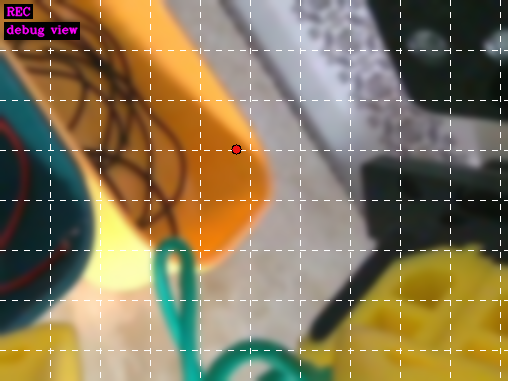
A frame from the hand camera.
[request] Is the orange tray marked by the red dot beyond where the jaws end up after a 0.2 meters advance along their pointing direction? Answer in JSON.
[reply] {"estimate": true}
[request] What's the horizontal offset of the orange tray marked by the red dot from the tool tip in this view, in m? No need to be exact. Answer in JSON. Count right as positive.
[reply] {"right_m": 0.02}
